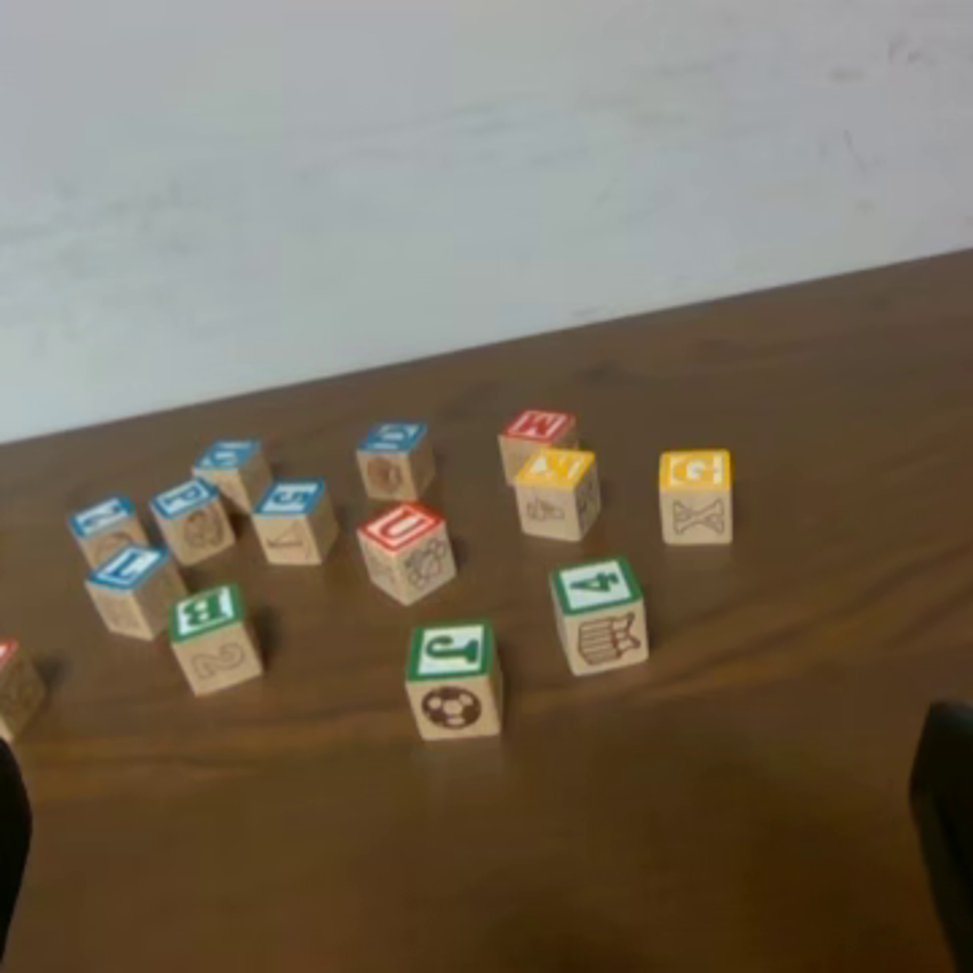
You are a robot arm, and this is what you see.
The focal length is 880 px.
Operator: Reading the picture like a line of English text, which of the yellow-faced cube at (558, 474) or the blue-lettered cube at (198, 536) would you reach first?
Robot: the blue-lettered cube
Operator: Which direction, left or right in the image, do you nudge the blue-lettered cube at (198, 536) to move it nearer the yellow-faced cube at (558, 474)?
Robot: right
